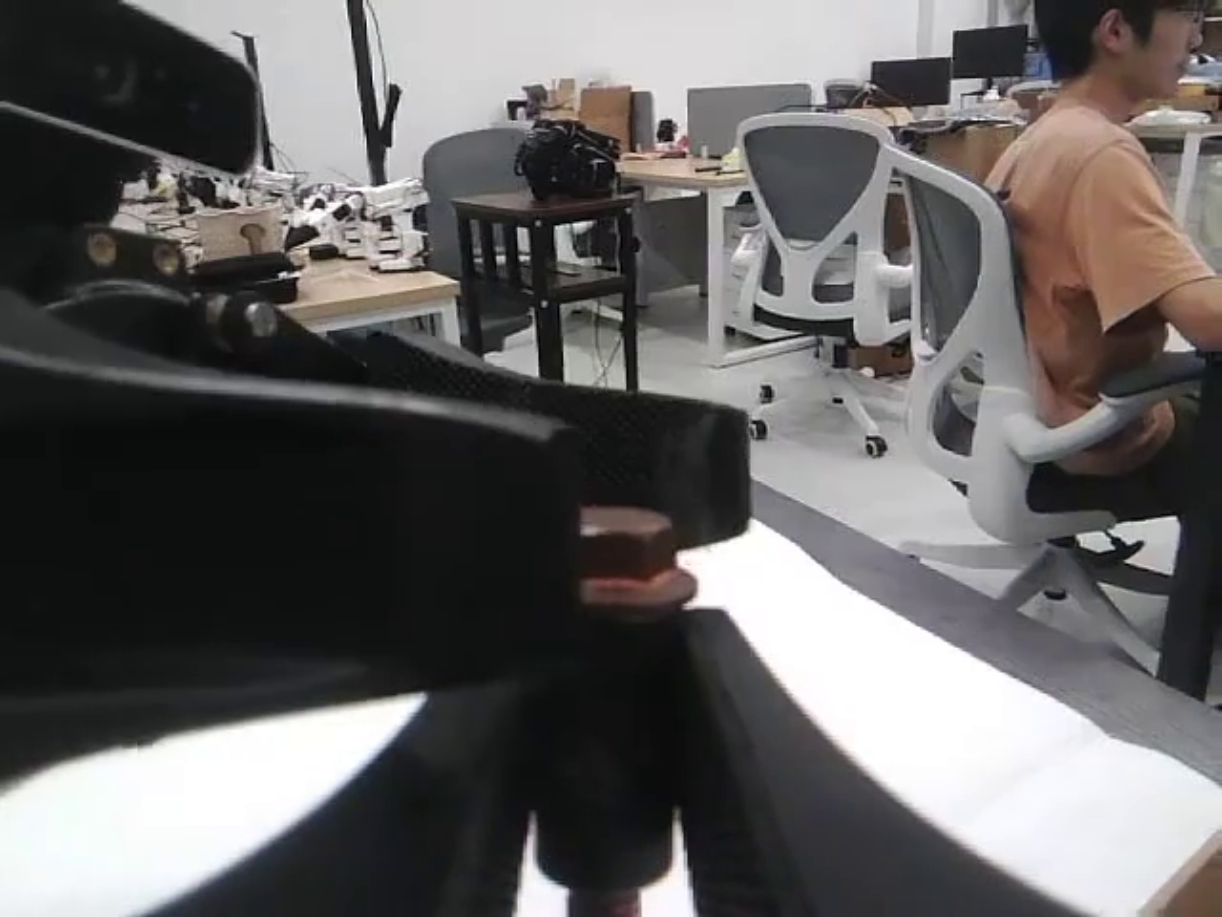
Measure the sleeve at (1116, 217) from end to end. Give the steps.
True size ≈ 21.2 cm
Endpoints: (1088, 162), (1157, 298)
Size in the image = sqrt((1157 - 1088)^2 + (298 - 162)^2) = 153 px
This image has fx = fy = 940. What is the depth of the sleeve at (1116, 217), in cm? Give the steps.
Distance from the camera = focal length * true size / size in the image = 940 * 21.2 / 153 = 130.2 cm
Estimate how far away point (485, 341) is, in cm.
268.9
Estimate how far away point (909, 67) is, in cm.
591.0
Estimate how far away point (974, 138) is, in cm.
317.5
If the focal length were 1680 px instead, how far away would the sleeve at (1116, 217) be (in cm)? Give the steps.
Distance from the camera = focal length * true size / size in the image = 1680 * 21.2 / 153 = 232.8 cm
